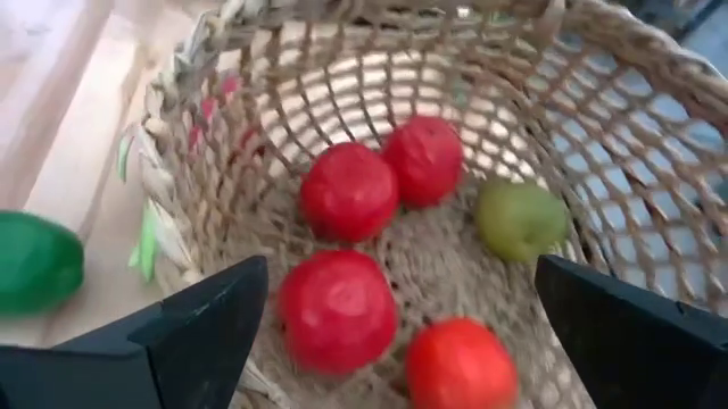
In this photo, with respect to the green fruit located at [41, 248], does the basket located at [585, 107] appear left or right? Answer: Right.
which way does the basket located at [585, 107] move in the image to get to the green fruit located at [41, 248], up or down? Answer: Down.
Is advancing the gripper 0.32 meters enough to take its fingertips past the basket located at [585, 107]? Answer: Yes.
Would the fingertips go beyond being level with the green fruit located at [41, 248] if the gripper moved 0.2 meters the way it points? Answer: Yes.
